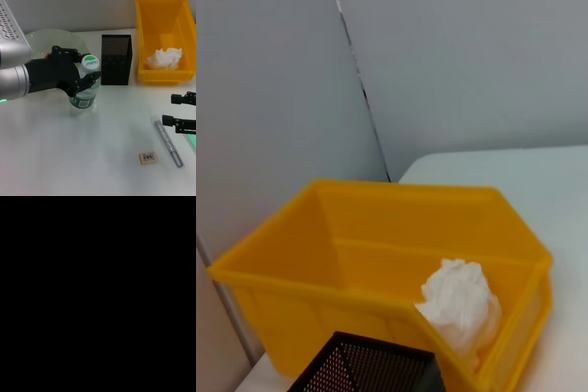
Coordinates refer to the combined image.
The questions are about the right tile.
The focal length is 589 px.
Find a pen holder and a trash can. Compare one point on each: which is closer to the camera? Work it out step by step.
Pen holder: pixel (365, 377), depth: about 36.7 cm
Trash can: pixel (380, 279), depth: about 54.0 cm
Depths: 36.7 < 54.0
Closer: pen holder
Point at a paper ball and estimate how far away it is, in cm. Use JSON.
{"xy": [459, 300], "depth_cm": 42.7}
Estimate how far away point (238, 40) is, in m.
0.554
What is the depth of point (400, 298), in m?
0.536
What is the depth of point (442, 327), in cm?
41.1
